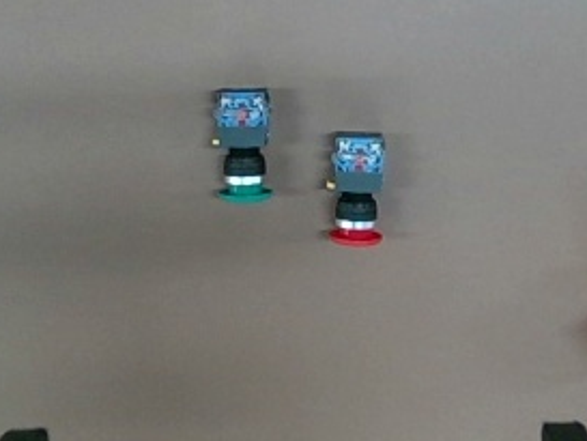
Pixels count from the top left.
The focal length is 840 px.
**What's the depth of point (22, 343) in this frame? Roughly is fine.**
655 mm.

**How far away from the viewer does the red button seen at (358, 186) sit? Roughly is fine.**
575 mm.

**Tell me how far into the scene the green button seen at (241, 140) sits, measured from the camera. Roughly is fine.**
574 mm.

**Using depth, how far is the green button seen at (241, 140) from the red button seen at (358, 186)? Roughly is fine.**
86 mm.

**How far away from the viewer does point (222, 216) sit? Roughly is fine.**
617 mm.

